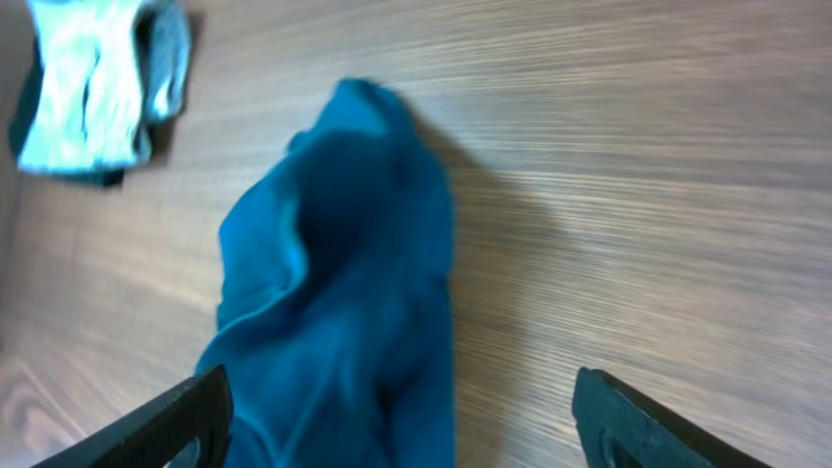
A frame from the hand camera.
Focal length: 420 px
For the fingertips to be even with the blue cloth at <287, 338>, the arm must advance 10 cm.
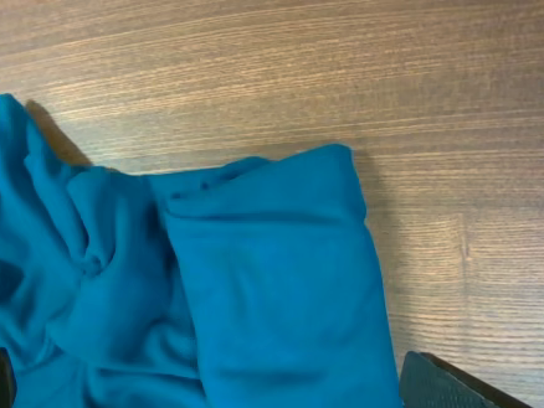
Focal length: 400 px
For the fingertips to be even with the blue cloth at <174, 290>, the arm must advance 19 cm.
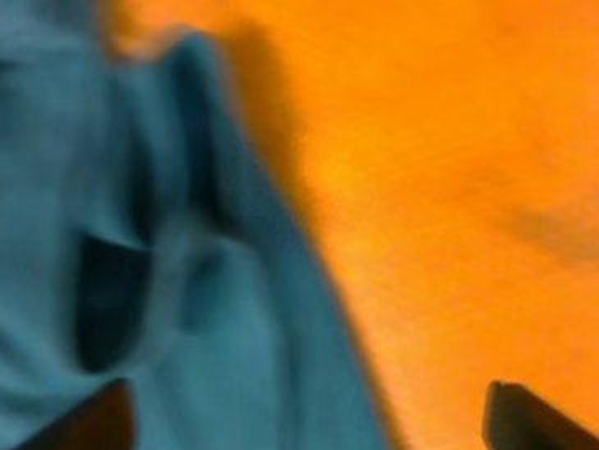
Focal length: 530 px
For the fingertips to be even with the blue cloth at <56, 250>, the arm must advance 11 cm.
